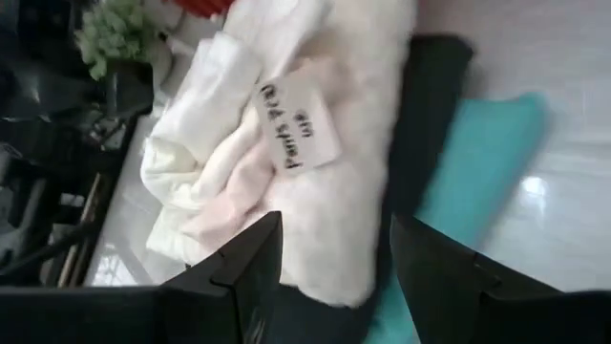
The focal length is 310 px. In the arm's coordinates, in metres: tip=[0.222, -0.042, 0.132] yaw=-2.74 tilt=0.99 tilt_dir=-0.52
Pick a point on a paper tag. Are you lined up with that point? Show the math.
Paper tag: pixel (298, 129)
Spot straight below the gripper: (448, 253)
Error right in the image ~ -0.045 m
Error up in the image ~ 0.067 m
Image right, in the arm's axes = (cos(yaw), sin(yaw)) = (cos(-2.74), sin(-2.74)) = (-0.920, -0.391)
Image up, in the arm's axes = (-sin(yaw), cos(yaw)) = (0.391, -0.920)
Move = error right * image right + error up * image up = -0.045 * (-0.920, -0.391) + 0.067 * (0.391, -0.920) = (0.068, -0.044) m
Goal = tip + move = (0.222, -0.042) + (0.068, -0.044) = (0.290, -0.086) m
Length of the move = sqrt(0.068**2 + (-0.044)**2) = 0.081 m
Lined up (within 0.02 m)? 0.081 >= 0.02, so no
